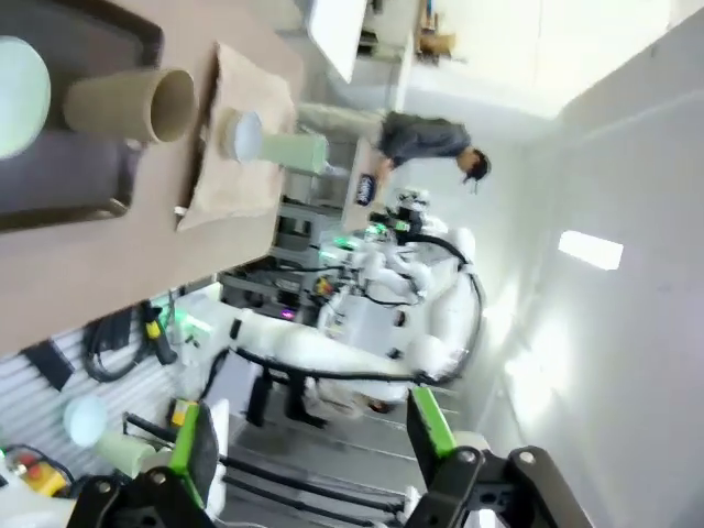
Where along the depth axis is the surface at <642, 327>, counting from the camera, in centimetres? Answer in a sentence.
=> The camera is separated from the surface at <642, 327> by 183cm.
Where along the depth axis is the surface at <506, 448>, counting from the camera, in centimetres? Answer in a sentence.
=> The camera is separated from the surface at <506, 448> by 341cm.
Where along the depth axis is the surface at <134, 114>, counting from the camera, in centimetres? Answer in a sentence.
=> The camera is separated from the surface at <134, 114> by 33cm.
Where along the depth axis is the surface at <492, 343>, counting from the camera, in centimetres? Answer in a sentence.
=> The camera is separated from the surface at <492, 343> by 453cm.
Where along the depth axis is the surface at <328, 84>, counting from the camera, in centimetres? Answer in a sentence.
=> The camera is separated from the surface at <328, 84> by 400cm.
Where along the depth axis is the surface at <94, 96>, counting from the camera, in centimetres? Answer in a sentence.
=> The camera is separated from the surface at <94, 96> by 35cm.
